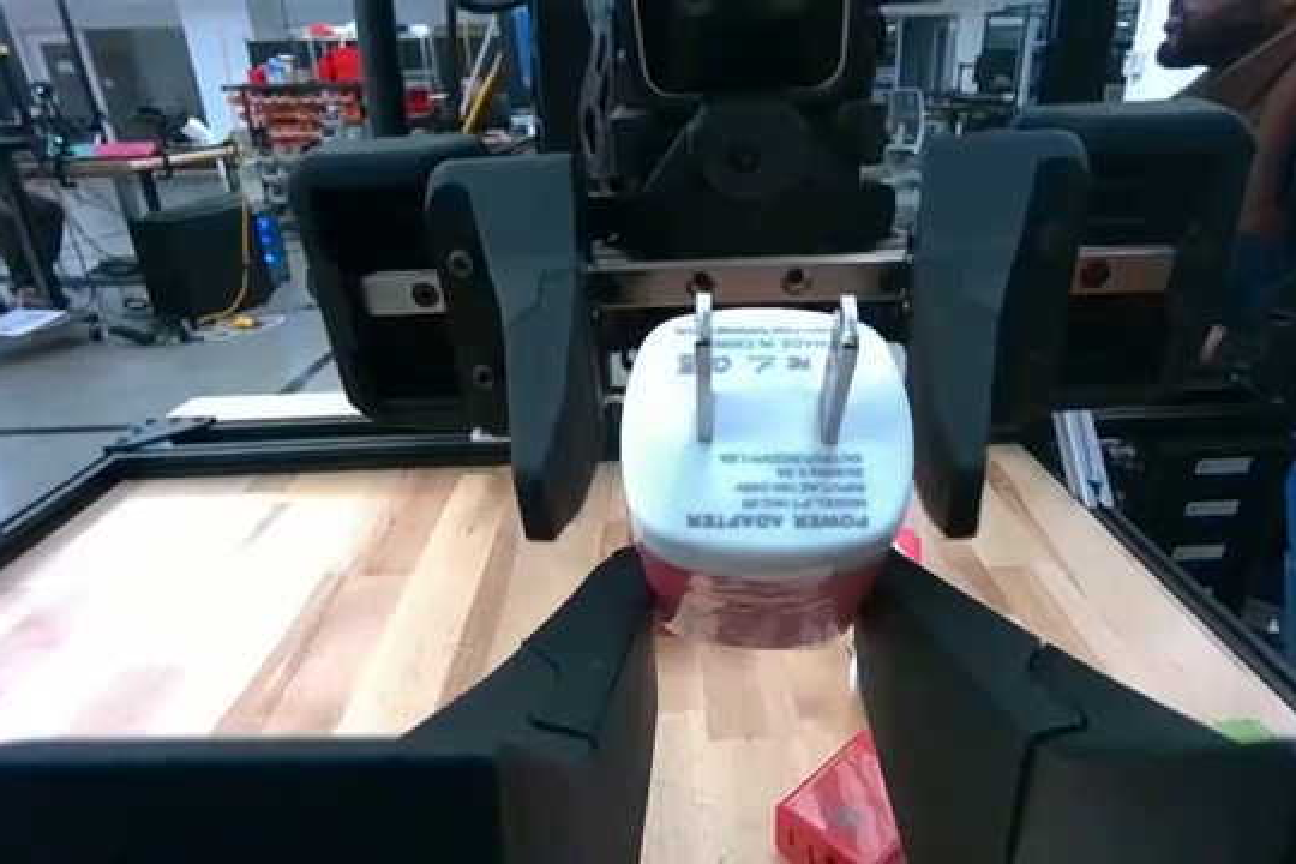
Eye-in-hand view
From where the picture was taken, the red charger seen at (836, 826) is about 281 millimetres away.
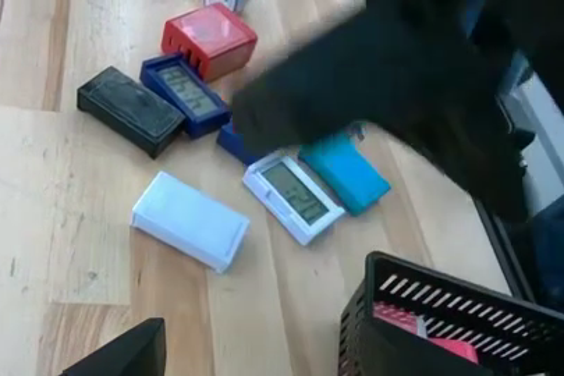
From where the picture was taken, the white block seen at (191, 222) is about 257 millimetres away.
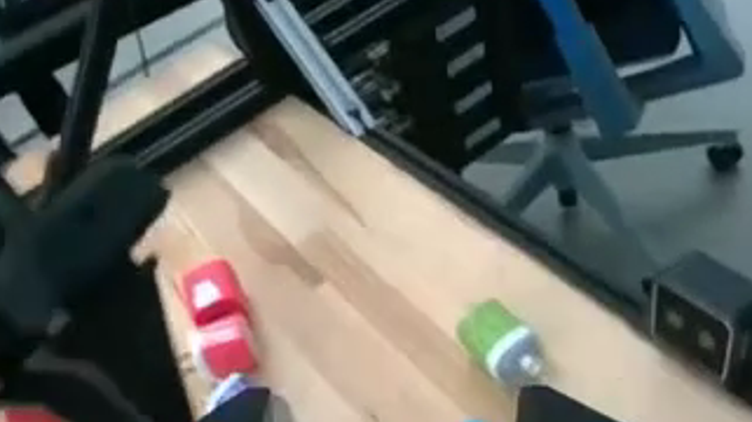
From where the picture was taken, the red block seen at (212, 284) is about 481 millimetres away.
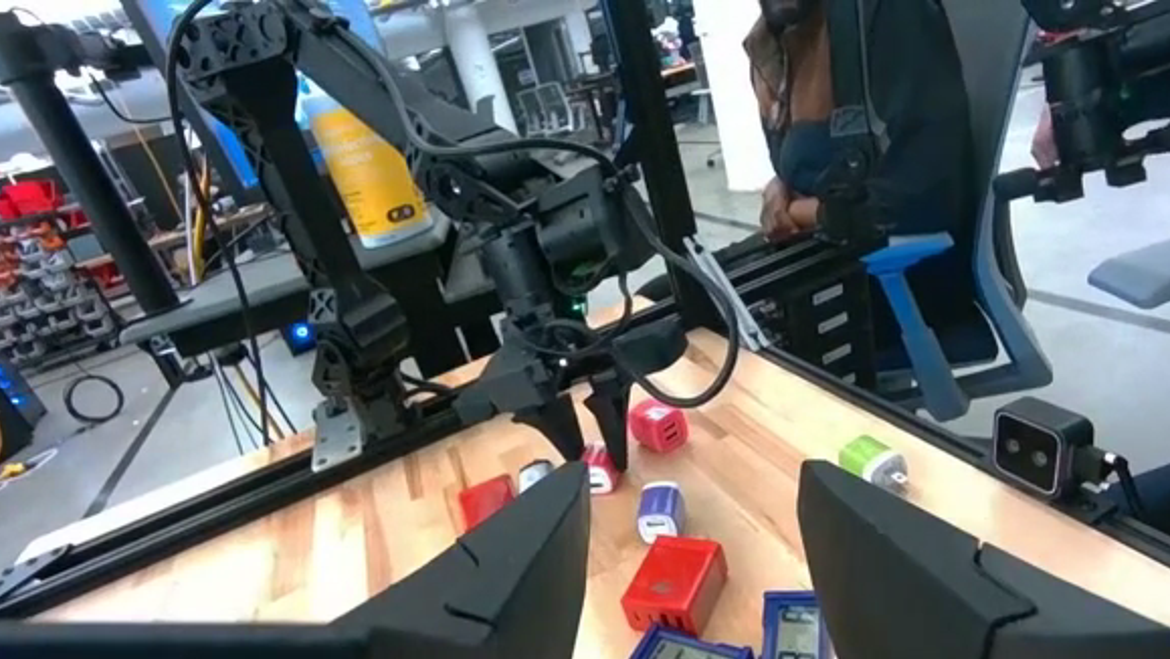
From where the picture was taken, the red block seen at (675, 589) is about 377 millimetres away.
